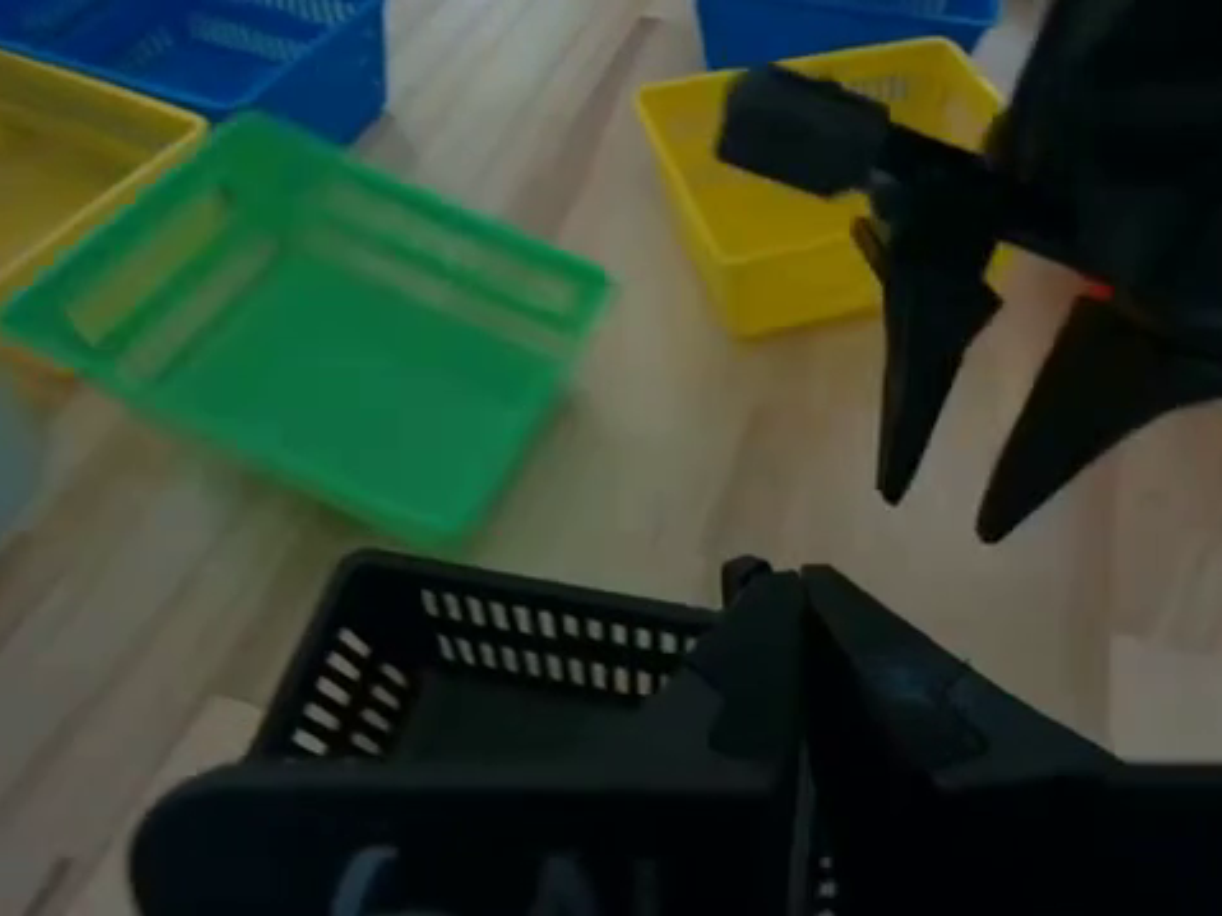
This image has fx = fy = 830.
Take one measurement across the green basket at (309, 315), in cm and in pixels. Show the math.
Actual size ≈ 16.1 cm
Edges: (118, 220), (542, 422)
Size in the image = √((542 - 118)² + (422 - 220)²) = 470 px
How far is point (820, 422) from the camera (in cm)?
33.2
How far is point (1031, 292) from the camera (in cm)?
38.2
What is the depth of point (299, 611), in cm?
27.5
